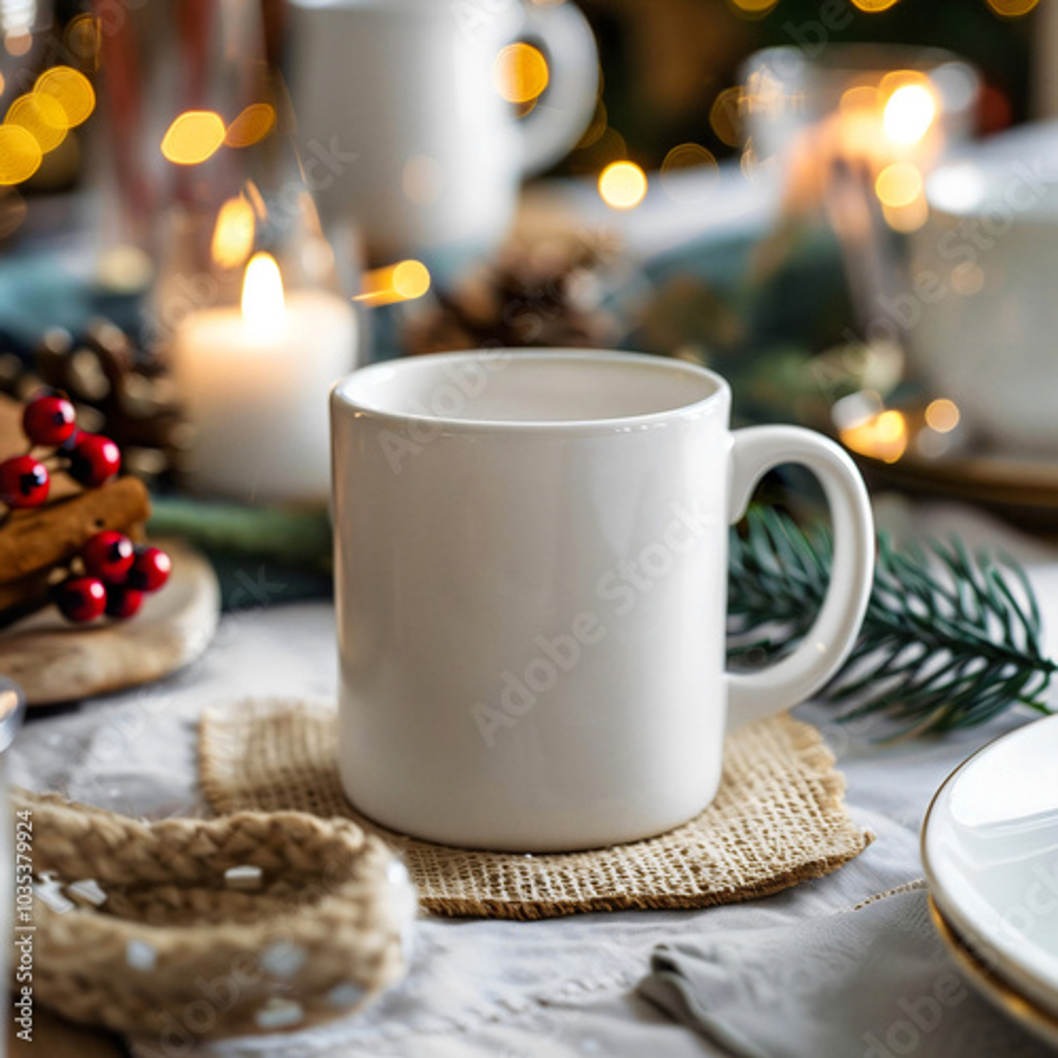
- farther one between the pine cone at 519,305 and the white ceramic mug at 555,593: pine cone
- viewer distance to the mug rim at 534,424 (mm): 405
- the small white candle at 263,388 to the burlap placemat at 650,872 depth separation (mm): 209
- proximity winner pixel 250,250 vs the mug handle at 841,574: mug handle at 841,574
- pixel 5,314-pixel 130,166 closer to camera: pixel 5,314
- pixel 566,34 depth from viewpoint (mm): 834
